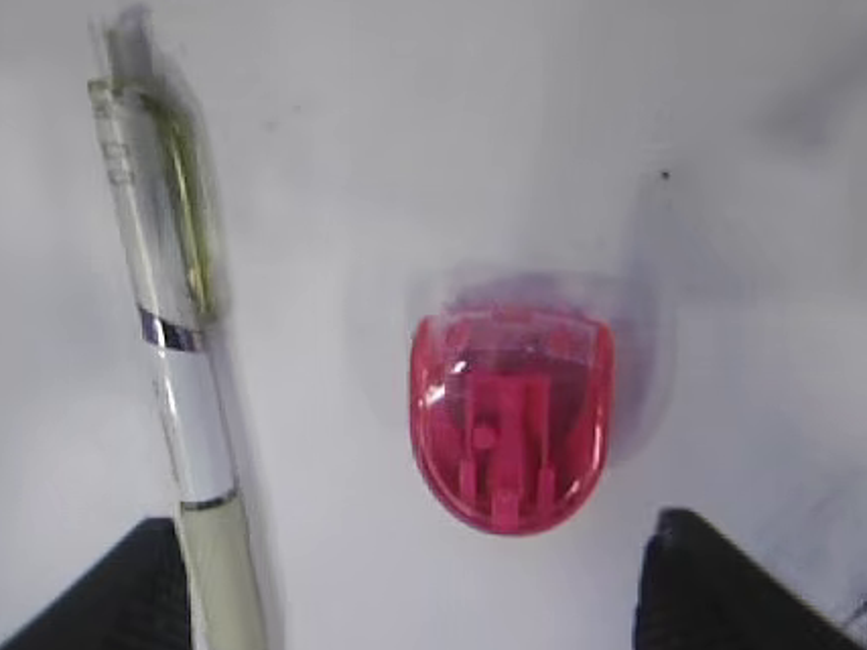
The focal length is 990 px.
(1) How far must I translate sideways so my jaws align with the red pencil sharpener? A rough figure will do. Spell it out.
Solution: right: two centimetres
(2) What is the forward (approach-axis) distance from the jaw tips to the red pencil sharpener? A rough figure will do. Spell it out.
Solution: six centimetres
